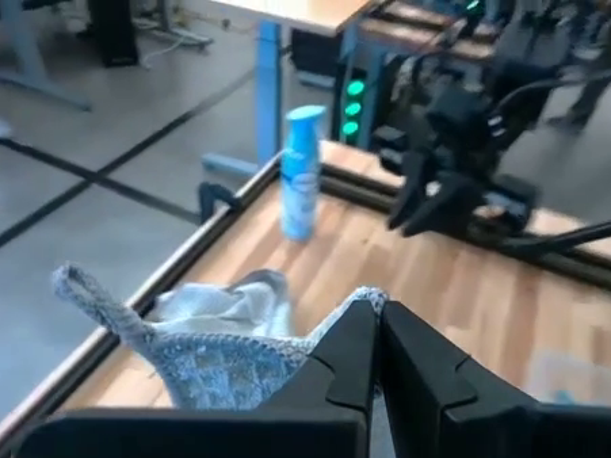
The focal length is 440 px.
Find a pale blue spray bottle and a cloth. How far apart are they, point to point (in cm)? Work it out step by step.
Pale blue spray bottle: at (301, 156), depth: about 66.9 cm
Cloth: at (220, 323), depth: about 61.8 cm
Gap across the image: about 26.9 cm
Depth gap = 66.9 - 61.8 = 5.1 cm
Straight-line distance = sqrt(gap across the image^2 + depth gap^2) = sqrt(26.9^2 + 5.1^2) = 27.4 cm
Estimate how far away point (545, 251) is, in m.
0.79
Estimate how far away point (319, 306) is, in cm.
68.8
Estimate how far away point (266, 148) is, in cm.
206.1
